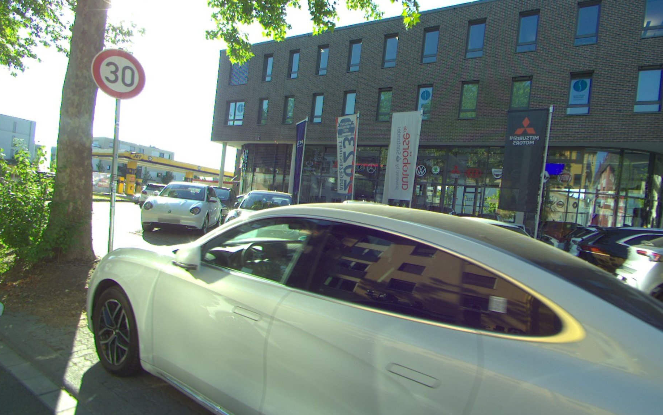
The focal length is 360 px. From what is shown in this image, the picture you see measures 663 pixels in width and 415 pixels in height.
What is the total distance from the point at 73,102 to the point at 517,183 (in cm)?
1413

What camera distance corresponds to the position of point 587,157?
1923 centimetres

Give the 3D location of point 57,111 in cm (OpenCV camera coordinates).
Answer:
(-377, -128, 501)

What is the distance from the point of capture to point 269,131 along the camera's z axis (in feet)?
87.5

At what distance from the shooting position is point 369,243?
1.78m

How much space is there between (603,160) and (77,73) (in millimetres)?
22767

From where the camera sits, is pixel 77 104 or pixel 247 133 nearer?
pixel 77 104

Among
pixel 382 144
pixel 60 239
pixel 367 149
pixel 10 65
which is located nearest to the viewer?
pixel 60 239

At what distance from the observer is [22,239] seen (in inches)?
179

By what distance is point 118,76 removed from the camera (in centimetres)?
458

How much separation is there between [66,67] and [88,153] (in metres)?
1.21

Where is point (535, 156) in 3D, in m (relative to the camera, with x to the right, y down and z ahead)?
(7.94, -1.91, 13.77)

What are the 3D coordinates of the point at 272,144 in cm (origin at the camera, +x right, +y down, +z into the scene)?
(-455, -464, 2755)

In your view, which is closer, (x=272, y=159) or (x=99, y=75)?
(x=99, y=75)

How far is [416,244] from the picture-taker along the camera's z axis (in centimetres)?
170

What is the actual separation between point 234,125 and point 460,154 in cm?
1750

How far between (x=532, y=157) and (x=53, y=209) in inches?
581

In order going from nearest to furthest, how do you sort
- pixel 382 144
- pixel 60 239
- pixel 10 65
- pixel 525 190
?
1. pixel 60 239
2. pixel 525 190
3. pixel 10 65
4. pixel 382 144

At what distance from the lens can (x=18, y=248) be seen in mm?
4436

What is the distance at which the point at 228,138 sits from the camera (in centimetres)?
2895

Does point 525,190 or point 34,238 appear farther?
point 525,190

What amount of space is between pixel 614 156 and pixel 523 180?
895 cm

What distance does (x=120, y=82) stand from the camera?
15.1 ft
